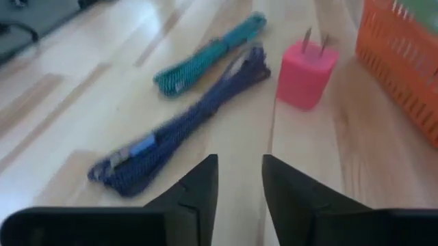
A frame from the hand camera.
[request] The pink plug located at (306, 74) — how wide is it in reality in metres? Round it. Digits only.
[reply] 0.04
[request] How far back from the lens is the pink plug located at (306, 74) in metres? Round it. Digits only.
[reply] 0.16
